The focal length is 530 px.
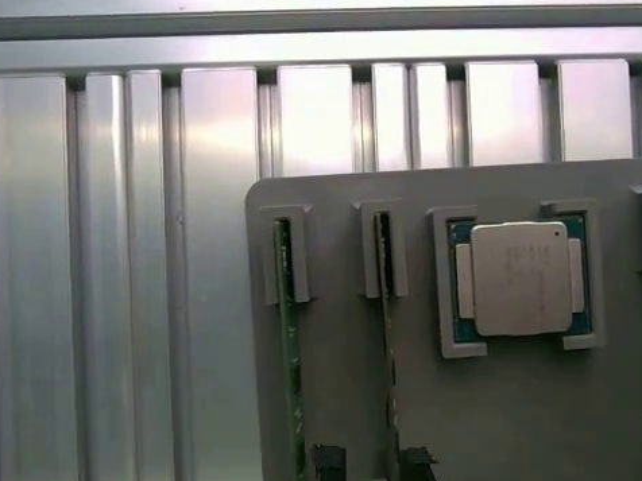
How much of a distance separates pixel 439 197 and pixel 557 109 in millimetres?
67

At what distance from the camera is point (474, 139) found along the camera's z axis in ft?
0.732

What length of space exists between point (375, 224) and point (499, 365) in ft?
0.260

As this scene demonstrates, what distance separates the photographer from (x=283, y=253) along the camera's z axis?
19.3 cm

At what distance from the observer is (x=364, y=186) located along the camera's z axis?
0.217m

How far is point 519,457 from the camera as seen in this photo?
0.207 m

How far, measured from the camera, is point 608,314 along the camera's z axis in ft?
0.689

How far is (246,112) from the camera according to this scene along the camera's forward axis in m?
0.226

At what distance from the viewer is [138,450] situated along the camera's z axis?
217 mm

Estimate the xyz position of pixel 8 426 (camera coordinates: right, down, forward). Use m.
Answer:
(-0.128, 0.076, 0.219)

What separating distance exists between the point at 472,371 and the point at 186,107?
0.525ft

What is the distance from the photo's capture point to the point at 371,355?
21.0 centimetres

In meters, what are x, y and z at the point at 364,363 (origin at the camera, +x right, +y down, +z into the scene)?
(0.018, 0.049, 0.210)

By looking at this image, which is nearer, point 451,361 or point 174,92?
point 451,361

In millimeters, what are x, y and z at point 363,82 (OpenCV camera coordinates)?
(18, -68, 231)

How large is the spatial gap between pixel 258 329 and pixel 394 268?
0.206 ft

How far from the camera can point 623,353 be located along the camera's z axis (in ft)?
0.686

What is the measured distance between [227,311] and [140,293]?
37 millimetres
